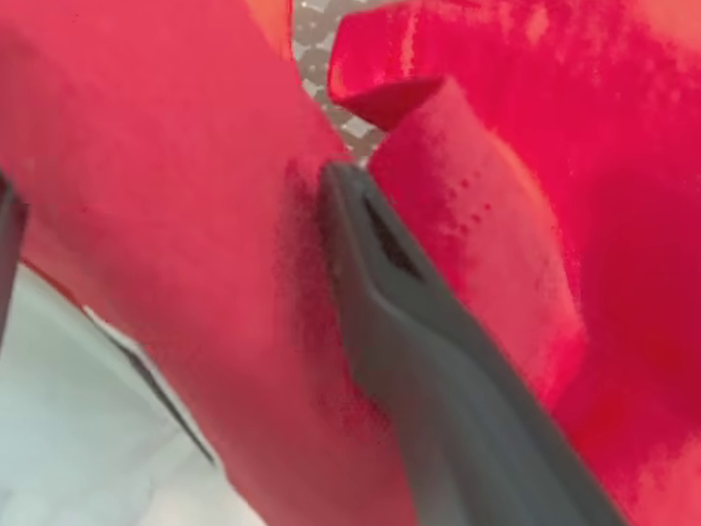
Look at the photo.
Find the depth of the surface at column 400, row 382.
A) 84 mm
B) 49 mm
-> A
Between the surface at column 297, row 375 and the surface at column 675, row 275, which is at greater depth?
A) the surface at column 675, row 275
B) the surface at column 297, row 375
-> A
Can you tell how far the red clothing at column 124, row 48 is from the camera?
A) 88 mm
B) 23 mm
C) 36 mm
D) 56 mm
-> A
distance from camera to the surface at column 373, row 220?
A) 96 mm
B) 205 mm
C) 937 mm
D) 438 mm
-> A
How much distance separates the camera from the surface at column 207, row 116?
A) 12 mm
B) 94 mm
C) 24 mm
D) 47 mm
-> B
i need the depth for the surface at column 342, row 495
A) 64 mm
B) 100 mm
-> B
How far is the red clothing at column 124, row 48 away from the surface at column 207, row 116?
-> 14 mm.
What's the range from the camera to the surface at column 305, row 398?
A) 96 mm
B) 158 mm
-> A
